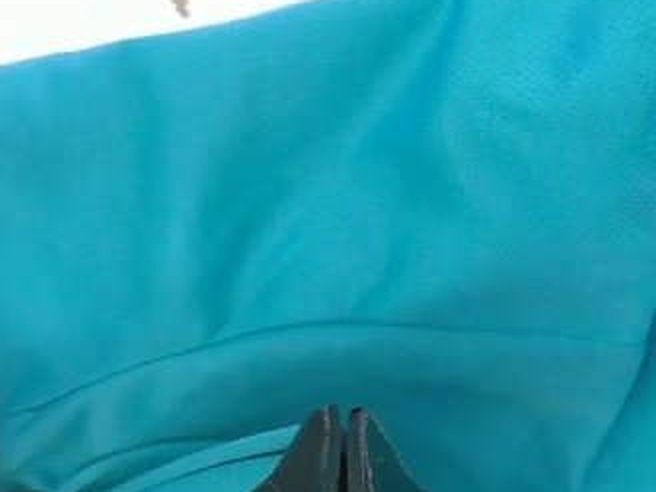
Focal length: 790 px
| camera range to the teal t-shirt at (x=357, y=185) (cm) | 19.7 |
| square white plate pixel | Square white plate not visible. |
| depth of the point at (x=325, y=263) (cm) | 20.2 |
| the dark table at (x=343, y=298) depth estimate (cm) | Not in the image. |
